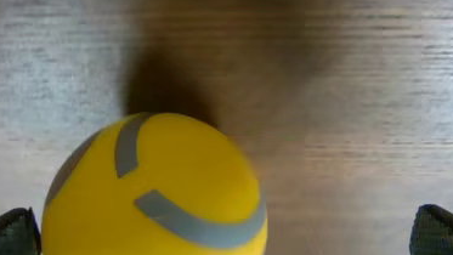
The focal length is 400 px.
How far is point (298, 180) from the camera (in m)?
0.14
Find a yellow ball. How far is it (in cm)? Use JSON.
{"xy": [156, 227], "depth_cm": 8.3}
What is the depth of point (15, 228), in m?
0.09
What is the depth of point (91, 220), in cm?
8.4
